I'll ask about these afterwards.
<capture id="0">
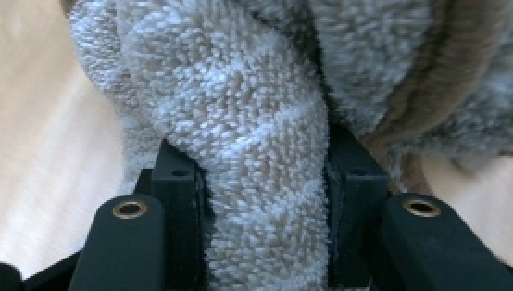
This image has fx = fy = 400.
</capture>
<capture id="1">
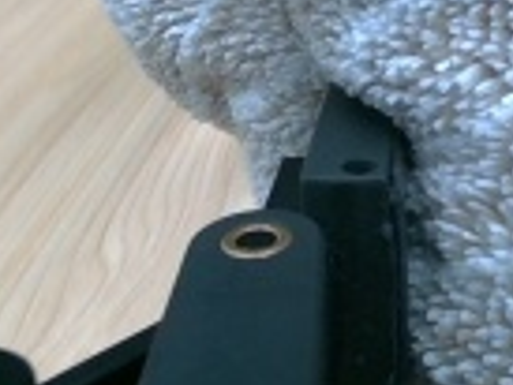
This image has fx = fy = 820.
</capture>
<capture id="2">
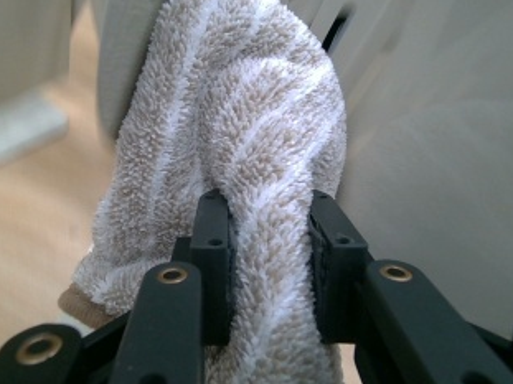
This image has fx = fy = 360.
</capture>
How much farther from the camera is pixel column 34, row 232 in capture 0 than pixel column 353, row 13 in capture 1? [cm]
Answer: 3.8cm.
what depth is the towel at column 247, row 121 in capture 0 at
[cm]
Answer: About 8.0cm.
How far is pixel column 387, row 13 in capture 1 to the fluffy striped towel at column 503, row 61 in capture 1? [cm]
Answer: About 1.3cm.
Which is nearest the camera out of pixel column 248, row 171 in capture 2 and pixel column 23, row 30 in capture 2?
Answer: Pixel column 248, row 171 in capture 2.
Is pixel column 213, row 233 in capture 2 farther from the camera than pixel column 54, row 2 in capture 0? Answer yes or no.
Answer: No.
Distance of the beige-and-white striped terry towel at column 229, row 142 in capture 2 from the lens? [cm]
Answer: About 9.1cm.
